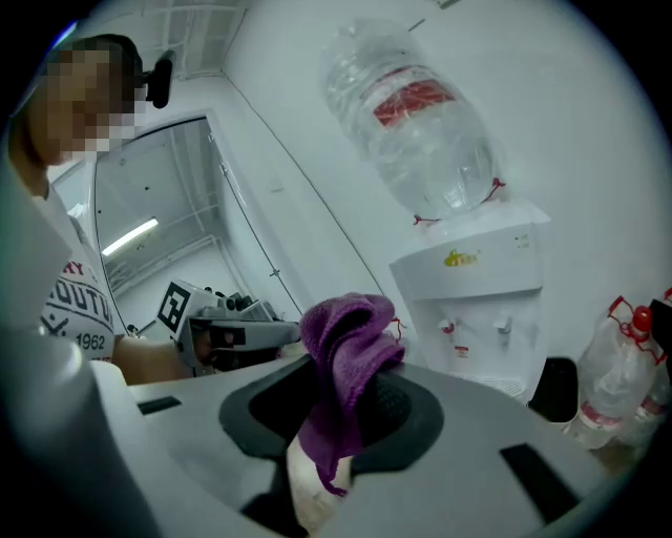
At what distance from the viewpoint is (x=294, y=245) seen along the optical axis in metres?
0.885

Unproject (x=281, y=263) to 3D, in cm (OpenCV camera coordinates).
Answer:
(-30.1, -4.0, 83.7)

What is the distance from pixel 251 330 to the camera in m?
0.150

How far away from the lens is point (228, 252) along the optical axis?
11.677 ft

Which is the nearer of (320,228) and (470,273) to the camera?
(470,273)

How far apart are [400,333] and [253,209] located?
963 millimetres

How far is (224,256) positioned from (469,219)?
4.604 m

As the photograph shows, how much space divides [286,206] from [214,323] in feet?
2.862

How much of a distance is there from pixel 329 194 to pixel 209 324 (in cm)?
68.9

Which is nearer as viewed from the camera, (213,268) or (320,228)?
(320,228)

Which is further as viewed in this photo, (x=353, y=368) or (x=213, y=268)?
(x=213, y=268)

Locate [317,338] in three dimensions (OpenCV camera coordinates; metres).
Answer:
(-0.012, 0.044, 0.096)

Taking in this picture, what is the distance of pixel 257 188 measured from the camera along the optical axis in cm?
80.0

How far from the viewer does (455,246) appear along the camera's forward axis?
0.683 ft

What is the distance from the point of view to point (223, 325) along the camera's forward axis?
145 millimetres

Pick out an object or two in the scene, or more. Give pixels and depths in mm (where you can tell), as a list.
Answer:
- clear bottle (416, 115)
- cloth (345, 363): 79 mm

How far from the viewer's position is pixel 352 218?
66.5 centimetres

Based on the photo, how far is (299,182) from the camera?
0.768 m
